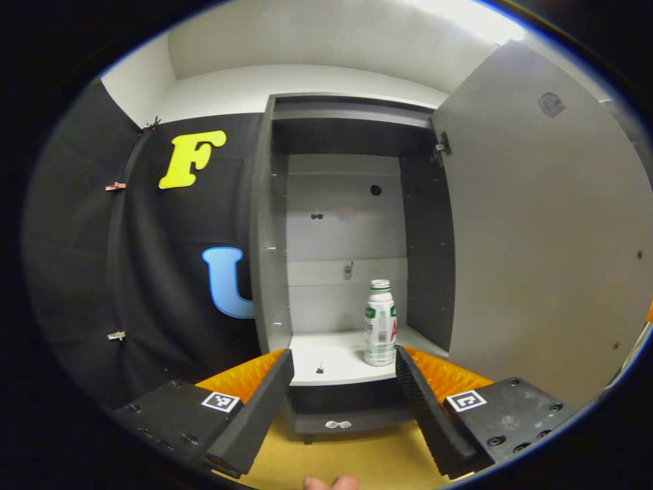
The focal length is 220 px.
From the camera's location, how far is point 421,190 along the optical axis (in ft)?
1.627

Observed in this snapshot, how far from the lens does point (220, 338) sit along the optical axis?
69.3 centimetres

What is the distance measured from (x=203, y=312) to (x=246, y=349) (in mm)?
230

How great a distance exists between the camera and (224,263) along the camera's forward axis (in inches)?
28.37

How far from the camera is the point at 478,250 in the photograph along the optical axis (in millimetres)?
286

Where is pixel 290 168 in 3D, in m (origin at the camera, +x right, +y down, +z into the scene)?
(-0.113, -0.261, 0.614)

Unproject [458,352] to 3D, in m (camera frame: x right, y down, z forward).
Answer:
(0.244, 0.232, 0.307)

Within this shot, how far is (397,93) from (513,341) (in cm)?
141.3

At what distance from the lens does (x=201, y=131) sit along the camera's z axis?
0.762 meters

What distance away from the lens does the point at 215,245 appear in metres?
0.721

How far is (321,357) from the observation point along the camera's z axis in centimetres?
42.5

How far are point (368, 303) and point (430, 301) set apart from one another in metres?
0.183

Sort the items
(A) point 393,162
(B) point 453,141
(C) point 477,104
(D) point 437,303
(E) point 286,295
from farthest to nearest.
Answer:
(A) point 393,162 → (E) point 286,295 → (D) point 437,303 → (B) point 453,141 → (C) point 477,104

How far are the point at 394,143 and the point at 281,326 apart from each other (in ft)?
1.897

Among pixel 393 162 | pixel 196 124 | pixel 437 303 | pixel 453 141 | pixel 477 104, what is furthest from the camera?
pixel 196 124

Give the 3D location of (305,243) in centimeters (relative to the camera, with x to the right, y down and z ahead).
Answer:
(-5.8, -0.3, 59.9)

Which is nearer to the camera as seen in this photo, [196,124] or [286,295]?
[286,295]

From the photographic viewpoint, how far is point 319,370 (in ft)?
1.186

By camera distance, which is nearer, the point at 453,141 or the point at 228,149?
the point at 453,141

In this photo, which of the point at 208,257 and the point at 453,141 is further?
the point at 208,257

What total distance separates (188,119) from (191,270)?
84.3 centimetres

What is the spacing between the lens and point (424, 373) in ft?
0.305
